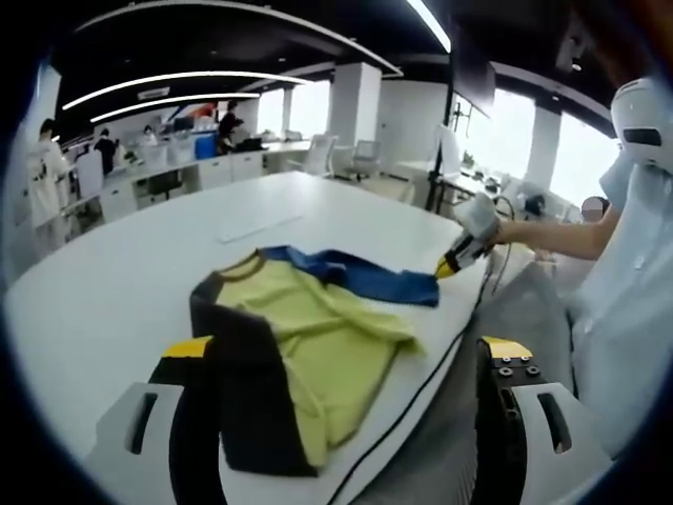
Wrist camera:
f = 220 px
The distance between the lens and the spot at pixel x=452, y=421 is 0.20 meters.
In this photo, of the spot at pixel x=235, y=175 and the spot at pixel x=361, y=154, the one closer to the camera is the spot at pixel x=235, y=175.
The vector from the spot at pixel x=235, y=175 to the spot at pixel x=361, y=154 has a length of 2.28 meters.
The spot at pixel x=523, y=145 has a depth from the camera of 2.79 meters.
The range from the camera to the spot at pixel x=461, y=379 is 0.26 meters.
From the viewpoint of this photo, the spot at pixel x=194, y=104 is 4.91 meters away.
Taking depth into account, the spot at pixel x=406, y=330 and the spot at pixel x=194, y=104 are 8.32 meters apart.
